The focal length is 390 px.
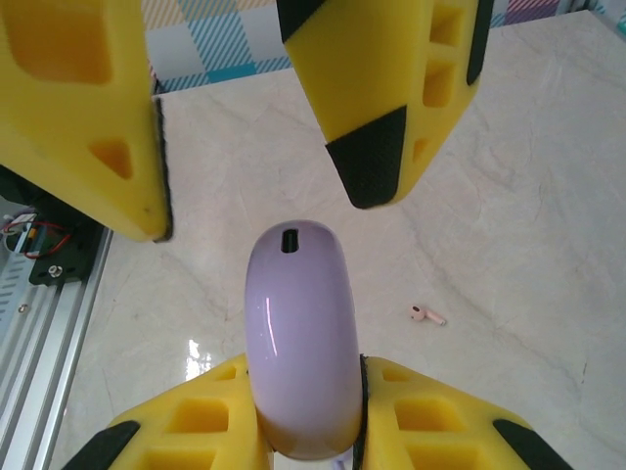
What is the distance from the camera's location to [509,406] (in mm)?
294

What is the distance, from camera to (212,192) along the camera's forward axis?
481mm

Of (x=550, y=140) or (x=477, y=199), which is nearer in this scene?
(x=477, y=199)

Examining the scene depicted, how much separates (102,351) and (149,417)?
36.8cm

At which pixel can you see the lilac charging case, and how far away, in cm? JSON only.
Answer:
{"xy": [298, 324], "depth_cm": 6.3}

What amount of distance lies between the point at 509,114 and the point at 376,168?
0.476 m

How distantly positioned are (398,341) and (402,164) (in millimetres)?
278

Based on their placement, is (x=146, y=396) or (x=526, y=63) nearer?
(x=146, y=396)

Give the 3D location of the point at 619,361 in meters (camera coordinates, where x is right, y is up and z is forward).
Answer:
(0.245, -0.099, 0.300)

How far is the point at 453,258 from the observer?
375mm

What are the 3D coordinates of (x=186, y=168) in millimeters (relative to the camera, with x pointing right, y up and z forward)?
(-164, 90, 515)

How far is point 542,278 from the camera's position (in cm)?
34.9

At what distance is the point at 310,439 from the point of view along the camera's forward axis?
0.064 m

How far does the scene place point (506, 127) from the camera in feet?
1.532

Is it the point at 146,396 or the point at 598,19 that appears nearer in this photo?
the point at 146,396

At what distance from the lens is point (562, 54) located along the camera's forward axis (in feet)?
1.747

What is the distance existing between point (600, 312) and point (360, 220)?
22.9 cm

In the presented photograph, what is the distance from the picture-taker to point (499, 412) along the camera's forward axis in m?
0.064

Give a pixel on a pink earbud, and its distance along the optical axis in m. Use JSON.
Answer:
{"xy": [427, 313], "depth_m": 0.343}
